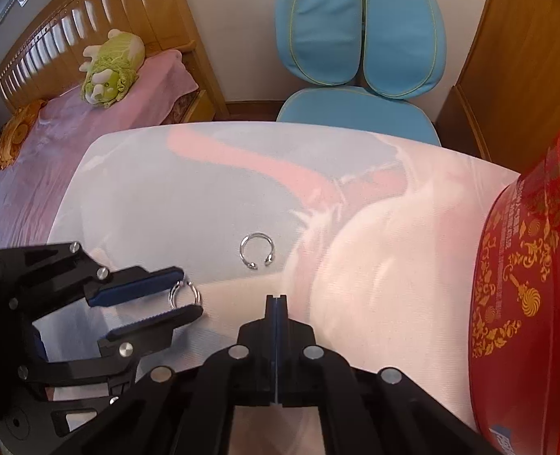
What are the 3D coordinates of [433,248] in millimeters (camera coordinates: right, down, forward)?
(99, 12, 139)

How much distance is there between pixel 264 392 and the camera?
6.6cm

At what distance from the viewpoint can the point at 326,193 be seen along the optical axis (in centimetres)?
16.1

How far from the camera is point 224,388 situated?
0.191 feet

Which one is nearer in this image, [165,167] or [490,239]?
[490,239]

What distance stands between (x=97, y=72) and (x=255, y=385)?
2.922 ft

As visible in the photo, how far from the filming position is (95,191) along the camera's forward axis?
191mm

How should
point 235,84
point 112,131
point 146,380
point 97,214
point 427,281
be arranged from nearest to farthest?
1. point 146,380
2. point 427,281
3. point 97,214
4. point 112,131
5. point 235,84

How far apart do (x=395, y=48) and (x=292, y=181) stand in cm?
58.5

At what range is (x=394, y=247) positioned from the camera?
0.143 meters

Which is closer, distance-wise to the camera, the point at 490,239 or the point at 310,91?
the point at 490,239

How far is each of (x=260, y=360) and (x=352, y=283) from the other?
0.079 m

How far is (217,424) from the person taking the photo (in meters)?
0.044

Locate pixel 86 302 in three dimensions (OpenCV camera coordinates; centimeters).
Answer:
(-15.7, 5.9, 15.0)

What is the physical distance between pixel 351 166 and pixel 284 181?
0.048 metres

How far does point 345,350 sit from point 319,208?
8.8 cm

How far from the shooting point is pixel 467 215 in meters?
0.144

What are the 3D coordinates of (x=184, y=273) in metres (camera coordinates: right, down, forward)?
(-0.060, 0.028, 0.145)

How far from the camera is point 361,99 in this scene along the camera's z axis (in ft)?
2.004

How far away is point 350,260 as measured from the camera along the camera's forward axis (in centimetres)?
14.3

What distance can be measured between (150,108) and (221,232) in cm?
69.6

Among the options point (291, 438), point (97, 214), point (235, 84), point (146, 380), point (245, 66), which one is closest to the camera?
point (146, 380)

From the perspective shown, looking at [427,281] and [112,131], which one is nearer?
[427,281]
